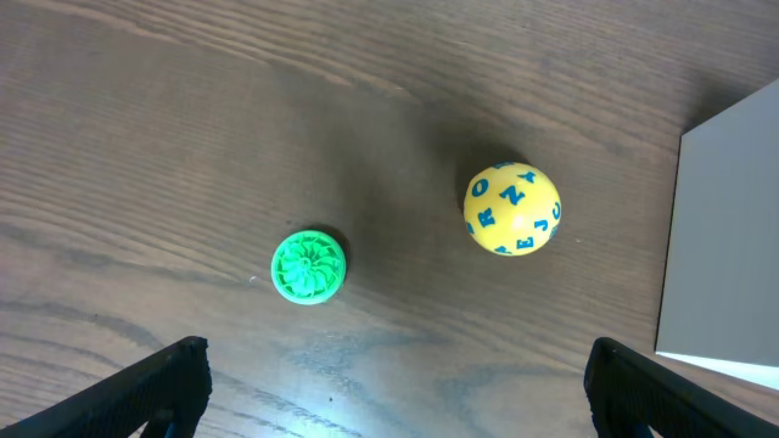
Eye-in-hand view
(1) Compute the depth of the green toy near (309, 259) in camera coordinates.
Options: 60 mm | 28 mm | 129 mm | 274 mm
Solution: 274 mm
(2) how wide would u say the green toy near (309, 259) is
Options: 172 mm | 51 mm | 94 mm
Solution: 51 mm
